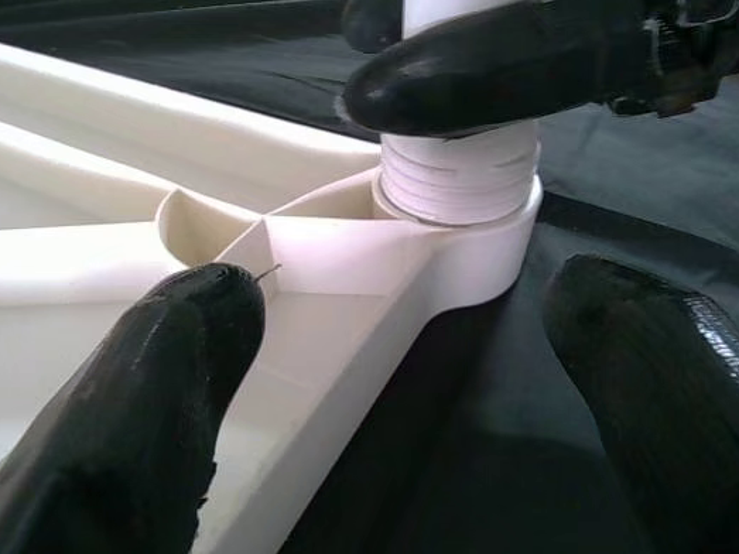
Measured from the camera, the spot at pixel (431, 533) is 16.9 cm away.
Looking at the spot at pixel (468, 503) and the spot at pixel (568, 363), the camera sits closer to the spot at pixel (568, 363).
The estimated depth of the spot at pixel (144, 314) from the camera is 7.3 cm.
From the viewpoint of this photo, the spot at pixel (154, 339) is 6.8 cm away.
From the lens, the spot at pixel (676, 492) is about 6.9 cm away.
